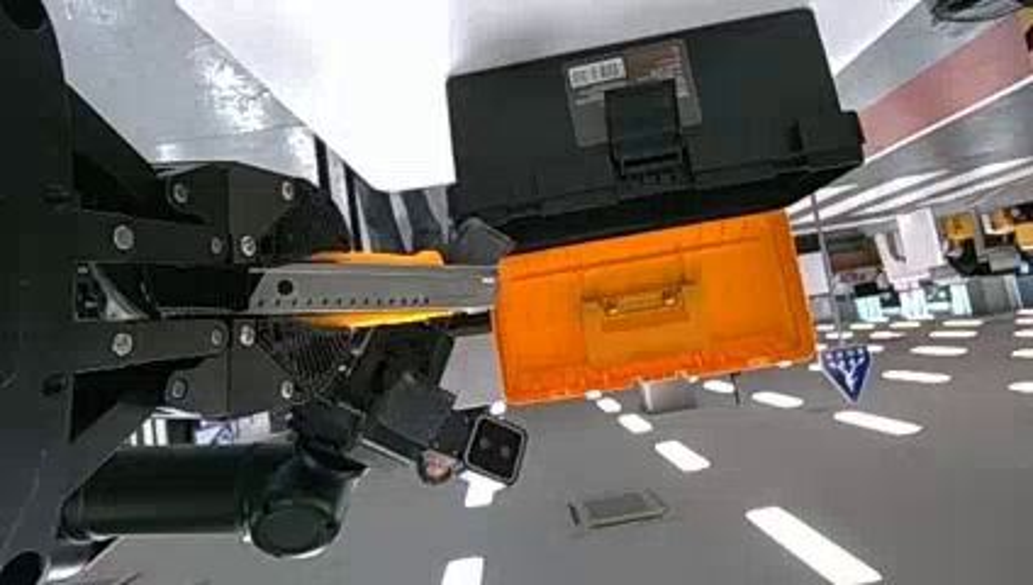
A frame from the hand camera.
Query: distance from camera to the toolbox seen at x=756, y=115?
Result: 44 centimeters
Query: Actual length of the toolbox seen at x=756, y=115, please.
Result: 33 centimeters
